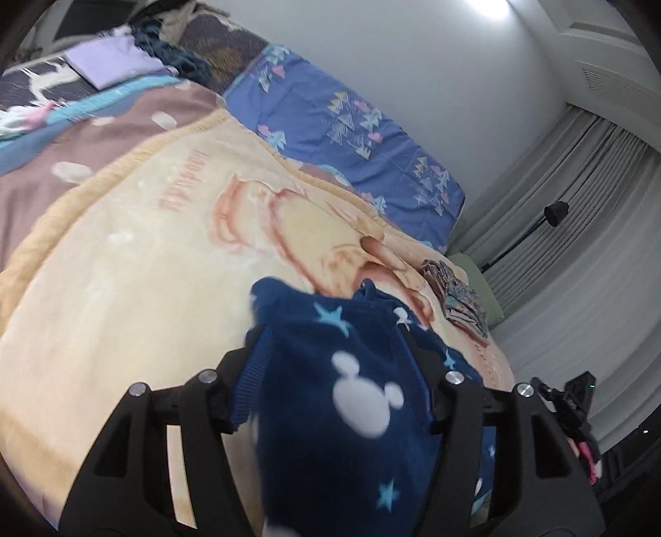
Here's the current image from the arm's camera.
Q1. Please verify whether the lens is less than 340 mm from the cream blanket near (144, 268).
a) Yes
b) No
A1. a) Yes

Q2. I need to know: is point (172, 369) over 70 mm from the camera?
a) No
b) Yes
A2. b) Yes

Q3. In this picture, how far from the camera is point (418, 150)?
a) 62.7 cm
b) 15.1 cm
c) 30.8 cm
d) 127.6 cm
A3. d) 127.6 cm

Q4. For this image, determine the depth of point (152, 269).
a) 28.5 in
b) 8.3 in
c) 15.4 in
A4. b) 8.3 in

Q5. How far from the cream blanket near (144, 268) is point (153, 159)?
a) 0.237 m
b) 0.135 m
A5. a) 0.237 m

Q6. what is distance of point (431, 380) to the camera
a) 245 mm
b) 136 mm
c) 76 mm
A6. c) 76 mm

